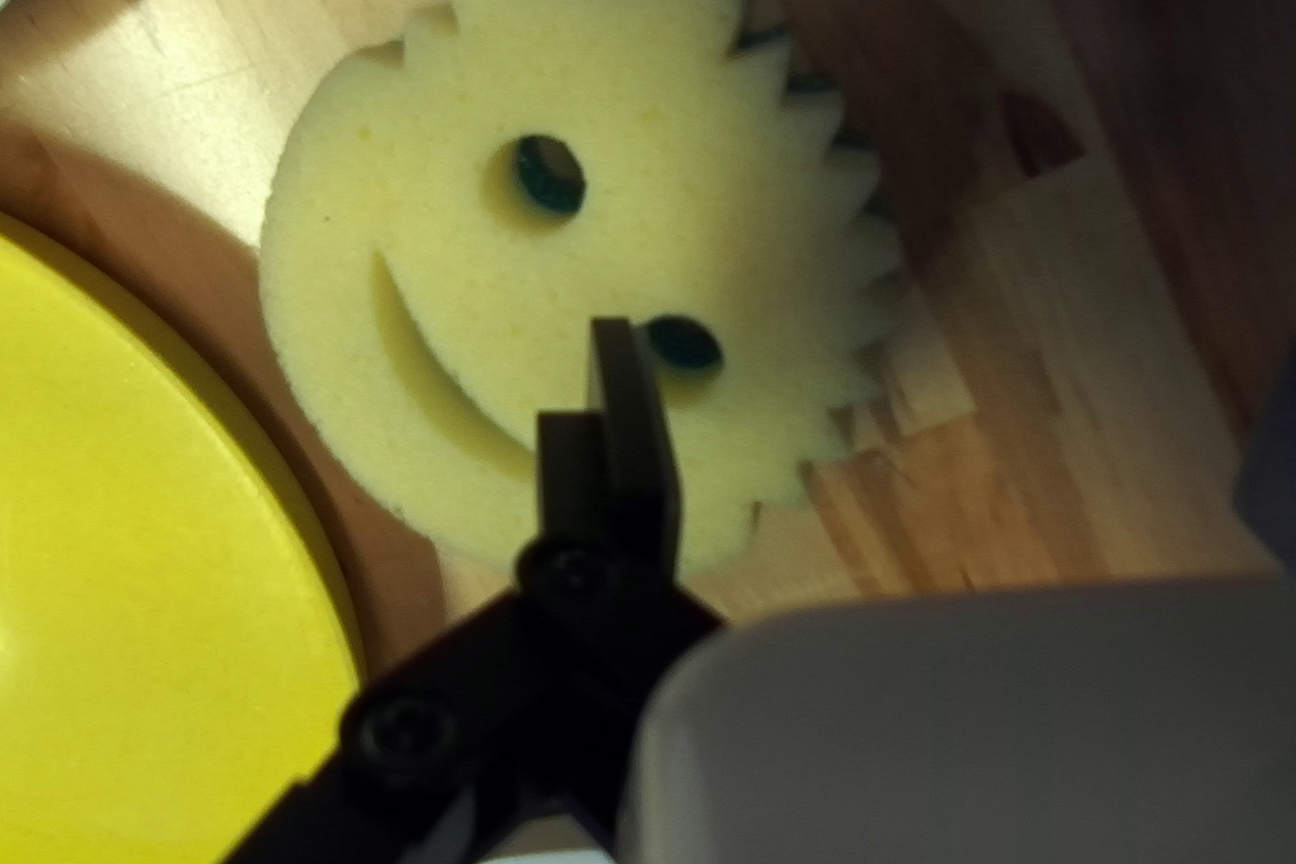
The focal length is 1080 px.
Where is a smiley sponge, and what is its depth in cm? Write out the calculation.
Position in the image: (561, 165)
Edge pixels: (262, 257), (897, 257)
Span in the image = 897 - 262 = 635 px
Real span: about 9.7 cm
Depth = focal length * real span / span in the image = 1080 * 9.7 / 635 = 16.5 cm
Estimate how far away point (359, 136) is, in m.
0.162
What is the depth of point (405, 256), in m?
0.169
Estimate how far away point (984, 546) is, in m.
0.204
